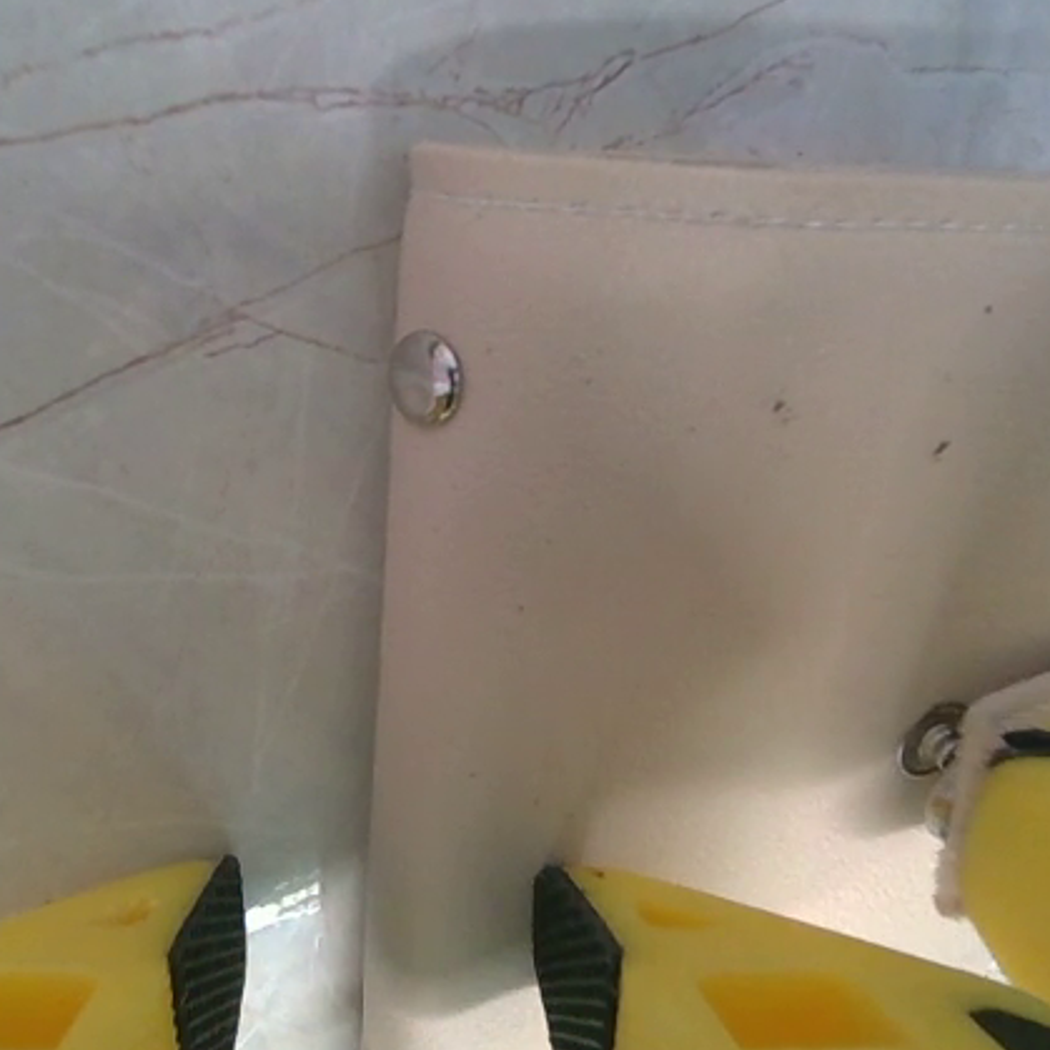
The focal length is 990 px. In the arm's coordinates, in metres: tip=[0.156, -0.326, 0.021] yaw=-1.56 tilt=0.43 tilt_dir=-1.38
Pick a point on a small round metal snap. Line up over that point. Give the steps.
Small round metal snap: at (429, 379)
Going straight down, the gripper lands at: (397, 911)
Gap right in the picture ~ 0.000 m
Gap up in the picture ~ 0.052 m
Picture right, in the arm's axes = (cos(yaw), sin(yaw)) = (cos(-1.56), sin(-1.56)) = (0.011, -1.000)
Picture up, in the arm's axes = (-sin(yaw), cos(yaw)) = (1.000, 0.011)
Move = gap right * picture right + gap up * picture up = 0.000 * (0.011, -1.000) + 0.052 * (1.000, 0.011) = (0.052, 0.001) m
Goal = tip + move = (0.156, -0.326) + (0.052, 0.001) = (0.208, -0.325) m
Distance to move = sqrt(0.052**2 + 0.001**2) = 0.052 m
Already lined up (within 0.02 m)? 0.052 >= 0.02, so no
